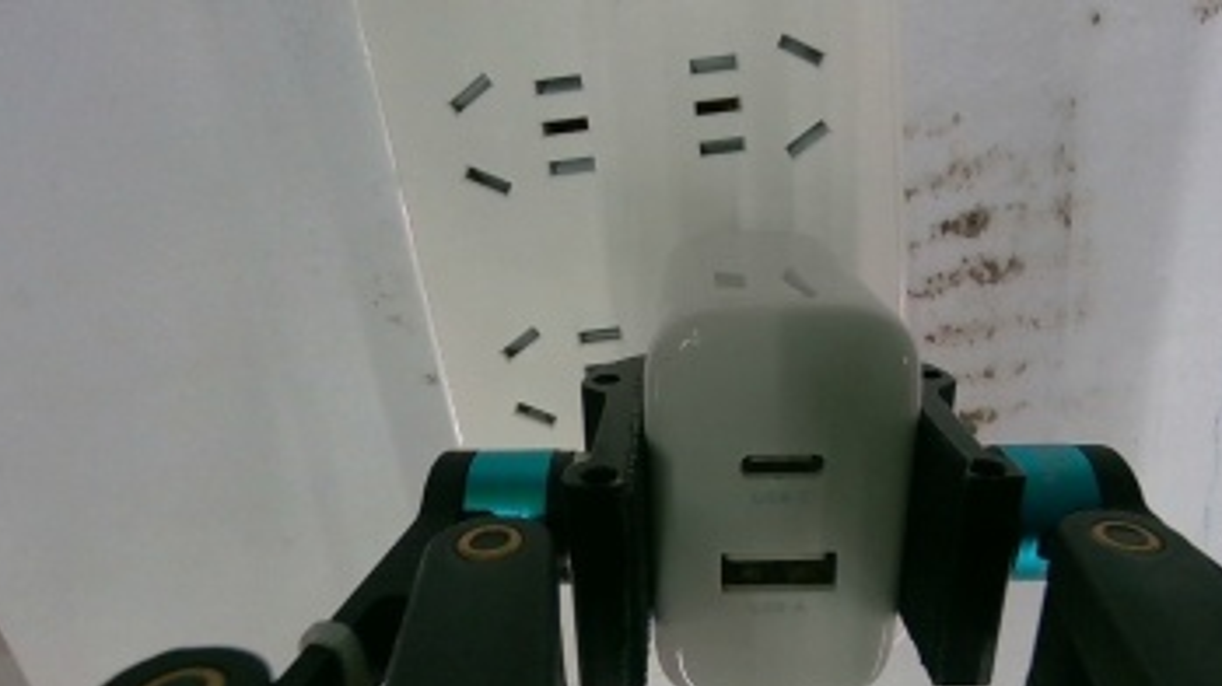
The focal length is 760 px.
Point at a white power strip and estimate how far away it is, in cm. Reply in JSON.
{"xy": [611, 131], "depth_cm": 12.5}
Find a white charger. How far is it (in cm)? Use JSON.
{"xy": [782, 362], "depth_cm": 8.5}
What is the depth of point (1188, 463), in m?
0.182
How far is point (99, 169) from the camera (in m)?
0.151
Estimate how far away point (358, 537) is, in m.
0.181
